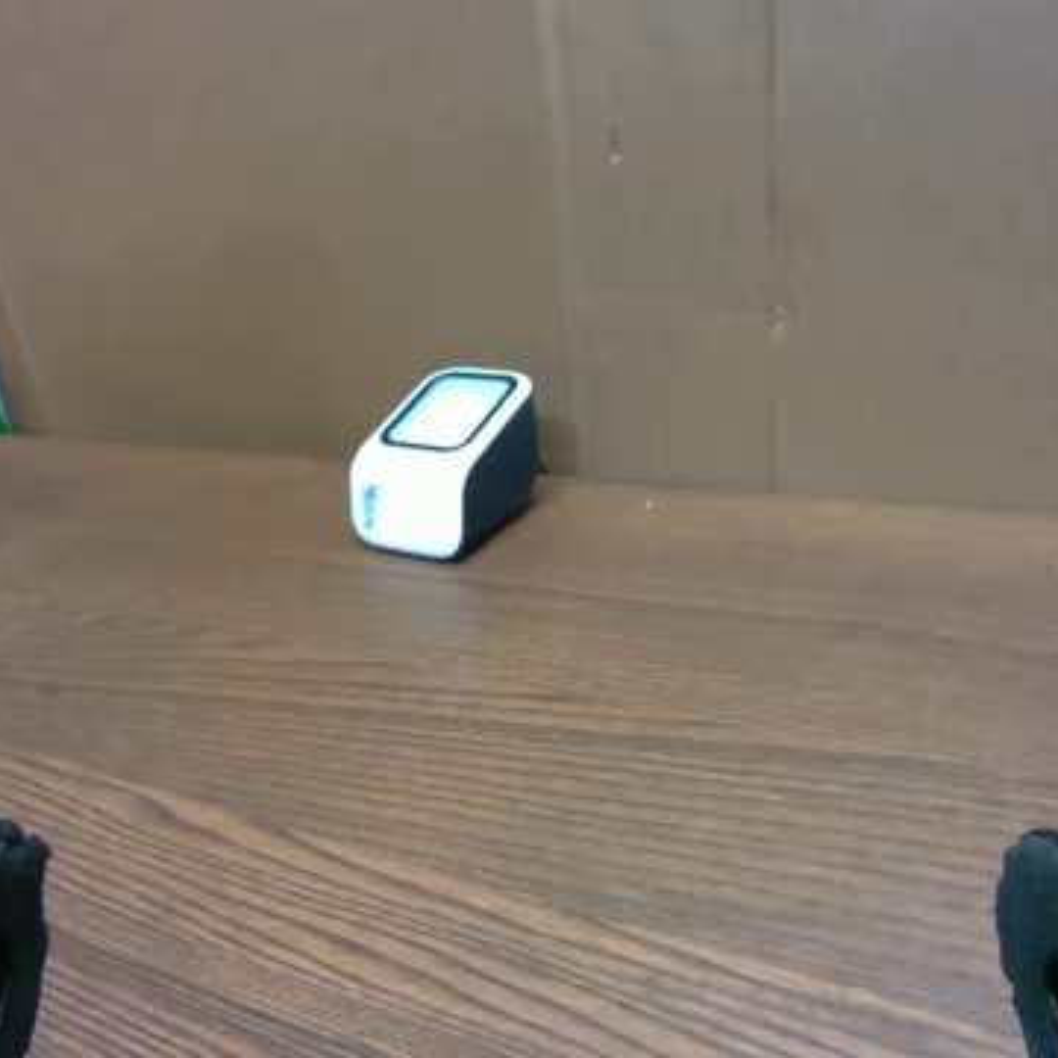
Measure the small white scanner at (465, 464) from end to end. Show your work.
True size ≈ 12.3 cm
Edges: (354, 464), (539, 464)
Apparent size = 539 − 354 = 185 px
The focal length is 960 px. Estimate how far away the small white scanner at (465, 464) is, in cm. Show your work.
Depth = focal length × true size ÷ apparent size = 960 × 12.3 ÷ 185 = 63.8 cm
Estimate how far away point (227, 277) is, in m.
0.796
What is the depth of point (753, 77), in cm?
55.1
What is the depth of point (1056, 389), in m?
0.547
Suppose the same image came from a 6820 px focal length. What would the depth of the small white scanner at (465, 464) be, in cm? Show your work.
Depth = focal length × true size ÷ apparent size = 6820 × 12.3 ÷ 185 = 453.4 cm
